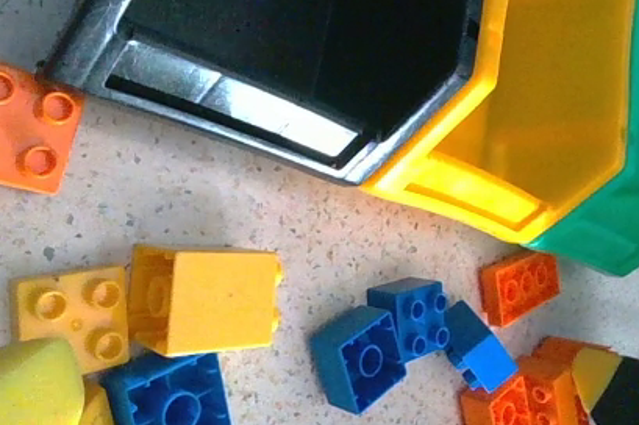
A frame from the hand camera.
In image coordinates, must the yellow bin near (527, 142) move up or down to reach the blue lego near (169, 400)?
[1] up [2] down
[2]
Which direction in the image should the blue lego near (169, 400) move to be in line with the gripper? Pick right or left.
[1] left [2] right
[2]
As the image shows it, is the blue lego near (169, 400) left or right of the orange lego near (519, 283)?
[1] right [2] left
[2]
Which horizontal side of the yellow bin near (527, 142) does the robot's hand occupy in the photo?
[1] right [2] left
[2]
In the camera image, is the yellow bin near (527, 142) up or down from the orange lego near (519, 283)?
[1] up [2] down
[1]
